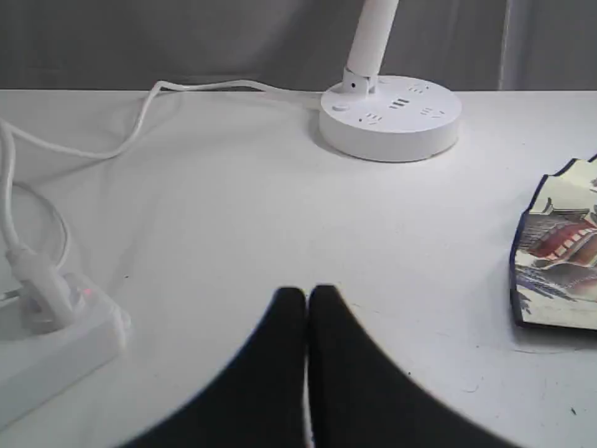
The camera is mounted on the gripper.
Tell me which of the surface at (x=567, y=215) and the surface at (x=3, y=64) sits nearer to the lens.
A) the surface at (x=3, y=64)
B) the surface at (x=567, y=215)
Answer:
B
Which is the more faraway one, the surface at (x=281, y=249) or the surface at (x=81, y=424)?
A) the surface at (x=281, y=249)
B) the surface at (x=81, y=424)
Answer:
A
Am I right that the surface at (x=264, y=290) is closer to the camera than the surface at (x=386, y=219), or not?
A) Yes
B) No
Answer:
A
Estimate the camera's range to the surface at (x=135, y=79).
A) 51.1 inches
B) 193.1 inches
C) 375.6 inches
D) 99.3 inches
Answer:
A
How far would I have to move to get from the surface at (x=567, y=215) to the surface at (x=264, y=290) in a straight line?
A) 9.8 inches
B) 5.7 inches
Answer:
A
